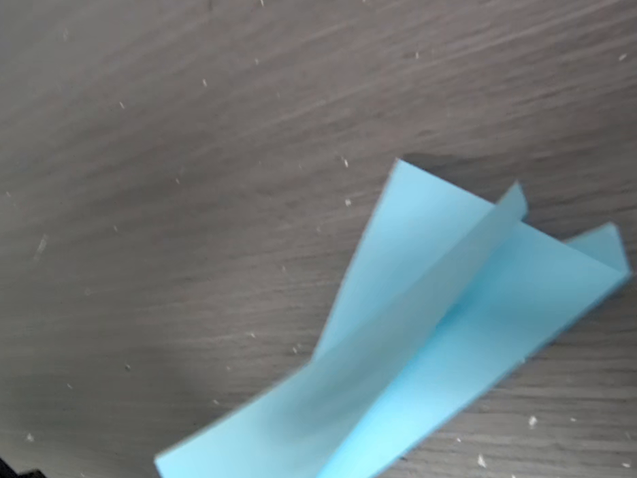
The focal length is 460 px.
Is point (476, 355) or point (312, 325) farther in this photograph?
point (312, 325)

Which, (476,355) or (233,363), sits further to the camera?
(233,363)

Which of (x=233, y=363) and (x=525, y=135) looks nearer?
(x=525, y=135)

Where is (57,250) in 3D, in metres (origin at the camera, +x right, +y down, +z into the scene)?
(-0.158, 0.009, 0.305)

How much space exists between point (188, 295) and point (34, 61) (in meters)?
0.206

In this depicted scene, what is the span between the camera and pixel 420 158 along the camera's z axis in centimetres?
15.9

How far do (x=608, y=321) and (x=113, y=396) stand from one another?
249mm

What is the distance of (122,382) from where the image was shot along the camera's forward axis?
0.846 feet

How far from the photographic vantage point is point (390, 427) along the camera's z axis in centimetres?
15.5

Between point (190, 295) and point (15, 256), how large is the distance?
180 millimetres

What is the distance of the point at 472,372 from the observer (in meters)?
0.140

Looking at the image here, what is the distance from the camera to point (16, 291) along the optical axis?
0.335 m

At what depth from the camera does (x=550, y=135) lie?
0.133 meters

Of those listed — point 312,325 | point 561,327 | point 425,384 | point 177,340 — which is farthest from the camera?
point 177,340

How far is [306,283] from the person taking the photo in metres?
0.186

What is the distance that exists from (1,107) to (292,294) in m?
0.287

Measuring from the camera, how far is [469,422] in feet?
0.463

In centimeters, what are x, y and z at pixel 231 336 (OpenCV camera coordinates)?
(-3.8, 4.2, 21.0)

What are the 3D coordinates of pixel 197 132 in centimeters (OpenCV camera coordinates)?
(-5.6, -4.6, 23.1)

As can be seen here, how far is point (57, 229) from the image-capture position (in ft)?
1.003

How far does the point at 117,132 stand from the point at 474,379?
0.228 metres

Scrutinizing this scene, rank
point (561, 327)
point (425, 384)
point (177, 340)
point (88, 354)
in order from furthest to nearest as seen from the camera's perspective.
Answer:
point (88, 354) → point (177, 340) → point (425, 384) → point (561, 327)

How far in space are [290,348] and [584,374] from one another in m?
0.112
